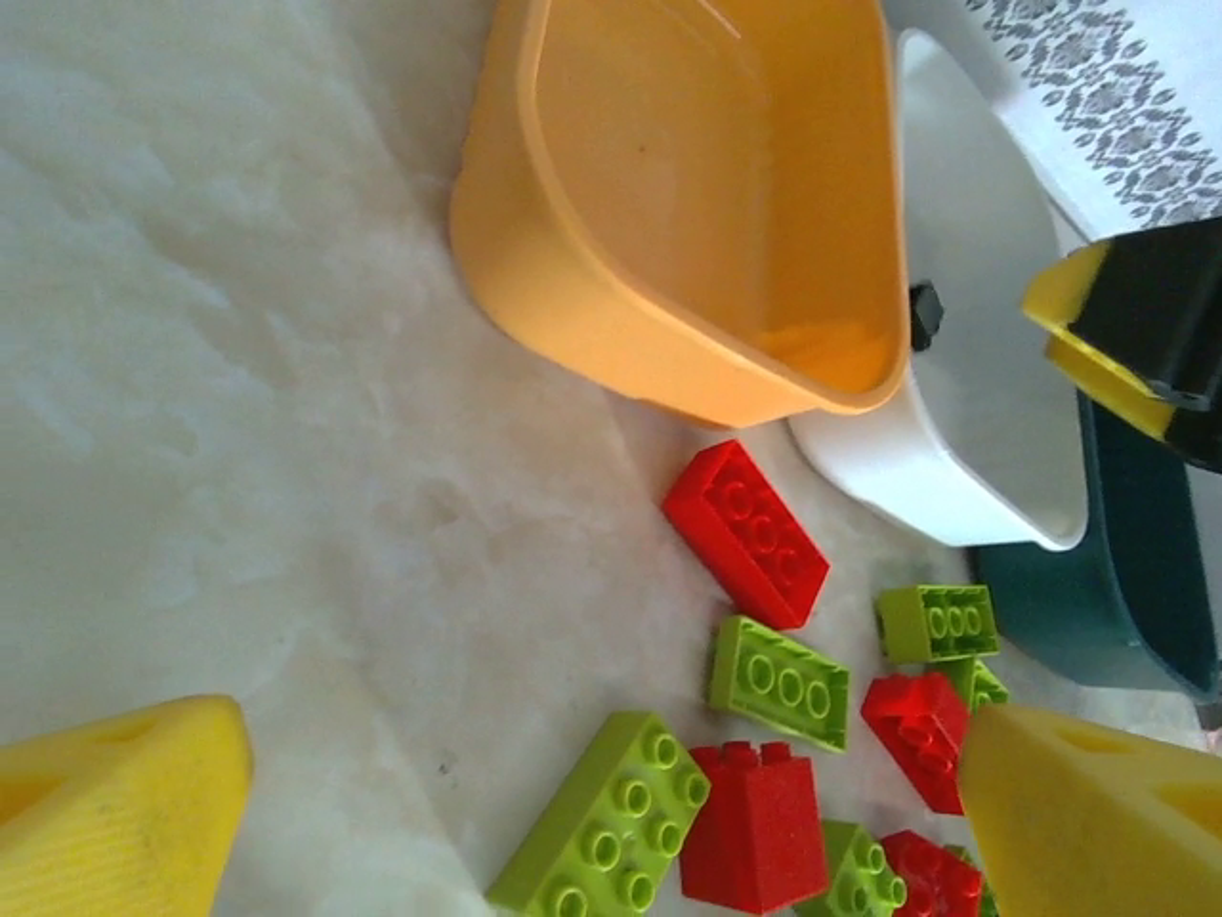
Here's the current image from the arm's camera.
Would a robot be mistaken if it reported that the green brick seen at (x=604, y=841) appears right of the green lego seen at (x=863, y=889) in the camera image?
Yes
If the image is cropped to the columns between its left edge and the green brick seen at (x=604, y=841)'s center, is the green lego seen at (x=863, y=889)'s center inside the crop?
No
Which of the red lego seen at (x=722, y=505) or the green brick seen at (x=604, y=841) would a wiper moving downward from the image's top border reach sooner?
The red lego
